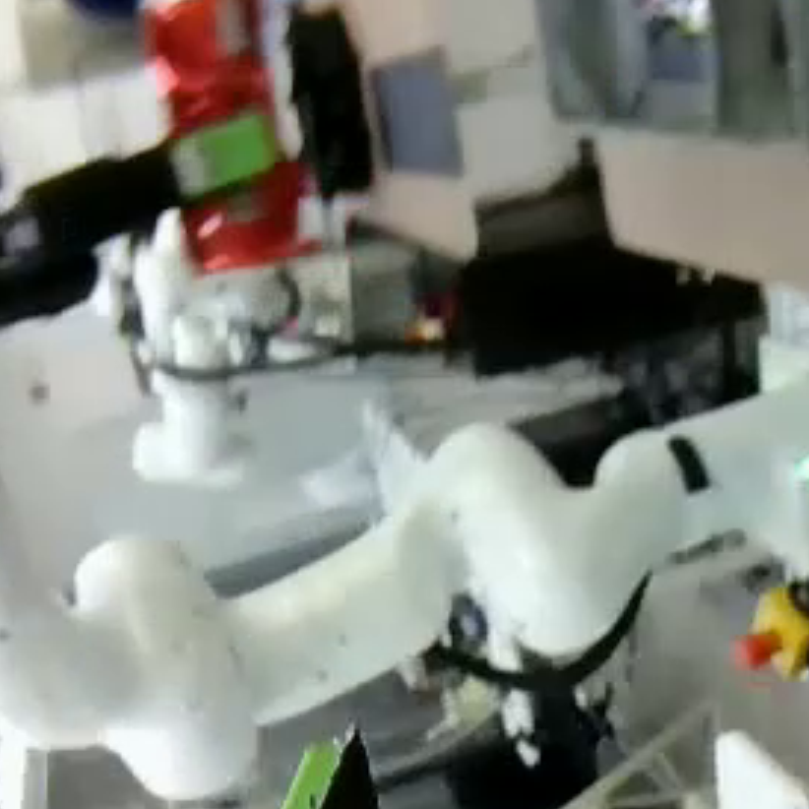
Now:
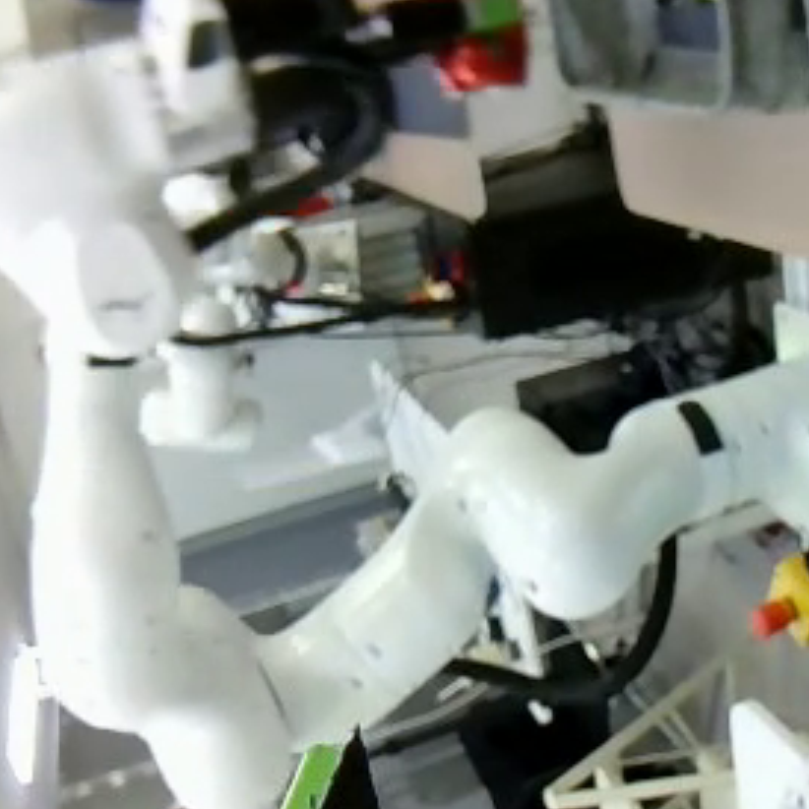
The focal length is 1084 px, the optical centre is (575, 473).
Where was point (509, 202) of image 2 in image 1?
[501, 242]
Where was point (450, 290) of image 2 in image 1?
[441, 329]
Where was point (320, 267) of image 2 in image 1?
[314, 305]
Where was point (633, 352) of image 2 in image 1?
[622, 396]
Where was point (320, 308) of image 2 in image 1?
[313, 347]
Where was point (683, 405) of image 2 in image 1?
[670, 440]
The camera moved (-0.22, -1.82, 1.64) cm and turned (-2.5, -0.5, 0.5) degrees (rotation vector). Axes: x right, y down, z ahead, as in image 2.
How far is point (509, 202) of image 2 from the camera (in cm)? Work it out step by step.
In image 1: (501, 242)
Lens distortion: small
Corrected for the turn = (501, 242) rotated by (2.5, 0.5, -0.5) degrees = (508, 193)
Shift in y = 193 - 202 = -9 px, too small to triangulate
Depth by eye: about 204.4 cm
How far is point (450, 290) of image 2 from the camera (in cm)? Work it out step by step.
In image 1: (441, 329)
Lens distortion: small
Corrected for the turn = (441, 329) rotated by (2.5, 0.5, -0.5) degrees = (448, 282)
Shift in y = 282 - 290 = -8 px, too small to triangulate
Depth by eye: about 206.7 cm
